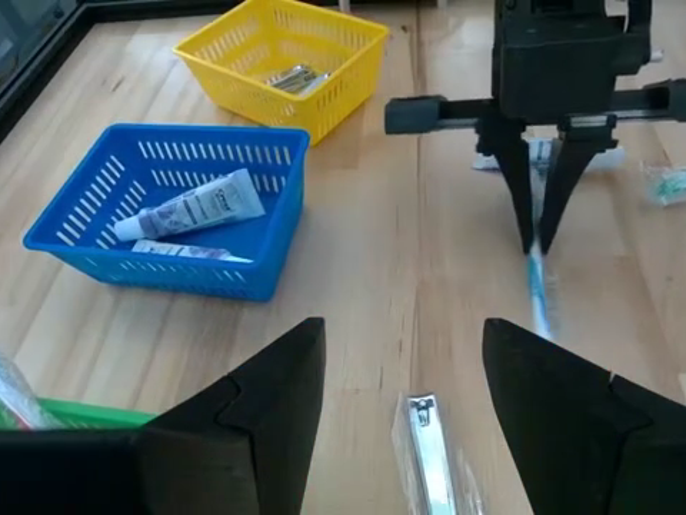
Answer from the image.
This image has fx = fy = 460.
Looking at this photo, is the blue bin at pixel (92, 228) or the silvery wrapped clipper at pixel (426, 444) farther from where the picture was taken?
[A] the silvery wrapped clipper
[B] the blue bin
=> B
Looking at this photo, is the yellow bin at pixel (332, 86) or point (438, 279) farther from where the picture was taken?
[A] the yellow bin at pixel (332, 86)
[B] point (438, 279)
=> A
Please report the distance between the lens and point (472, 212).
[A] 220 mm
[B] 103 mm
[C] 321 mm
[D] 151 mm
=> C
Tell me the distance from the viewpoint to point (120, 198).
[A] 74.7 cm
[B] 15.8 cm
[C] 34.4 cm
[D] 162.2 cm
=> C
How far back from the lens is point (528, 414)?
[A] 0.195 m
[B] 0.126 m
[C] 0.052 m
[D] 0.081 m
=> D
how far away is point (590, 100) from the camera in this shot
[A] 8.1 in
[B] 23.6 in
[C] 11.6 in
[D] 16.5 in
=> A
